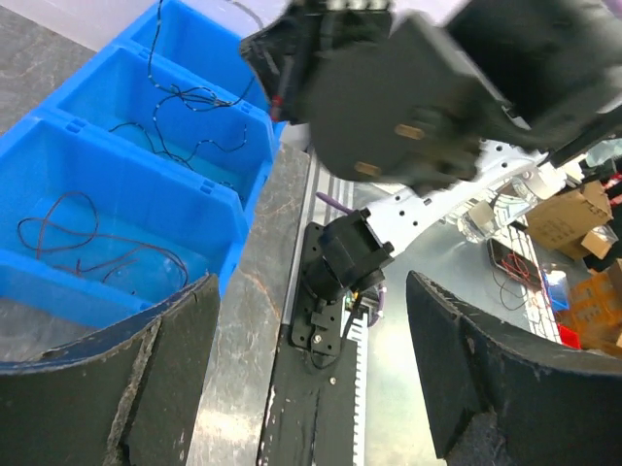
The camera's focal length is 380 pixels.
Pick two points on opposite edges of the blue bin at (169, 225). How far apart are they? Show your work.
Actual size ≈ 17.7 cm
Edge pixels: (65, 317), (141, 151)
Apparent size = √((141 - 65)² + (317 - 151)²) = 183 px
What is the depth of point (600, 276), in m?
2.299
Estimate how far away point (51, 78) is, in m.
0.513
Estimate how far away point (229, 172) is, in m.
0.571
